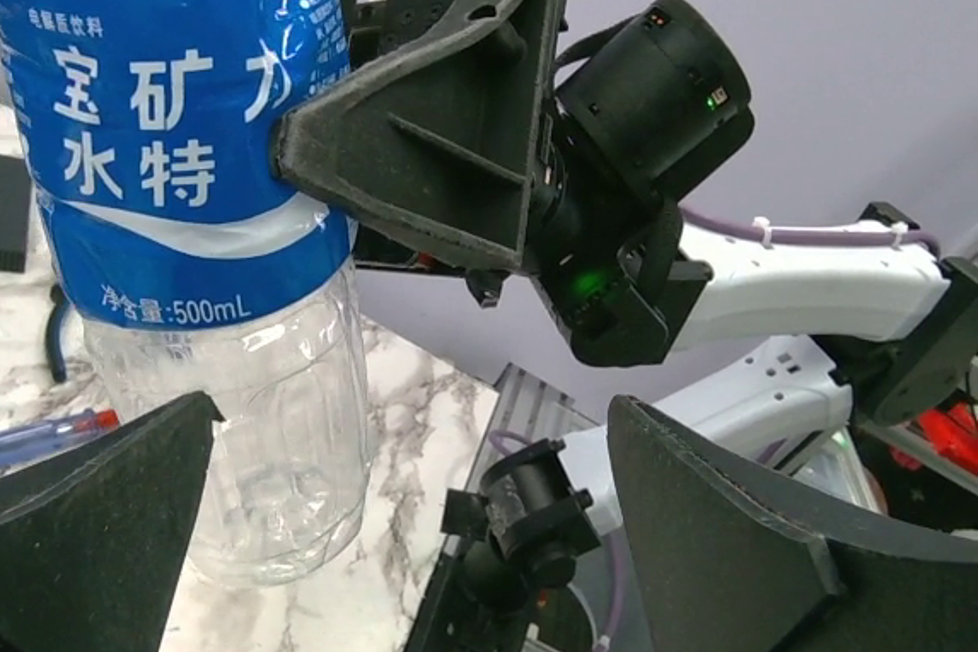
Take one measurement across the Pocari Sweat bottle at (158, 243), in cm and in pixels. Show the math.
Actual size ≈ 6.0 cm
Edge pixels: (54, 250), (349, 233)
Size in the image = √((349 - 54)² + (250 - 233)²) = 295 px
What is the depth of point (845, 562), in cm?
6.3
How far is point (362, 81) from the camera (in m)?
0.143
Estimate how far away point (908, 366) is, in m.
0.403
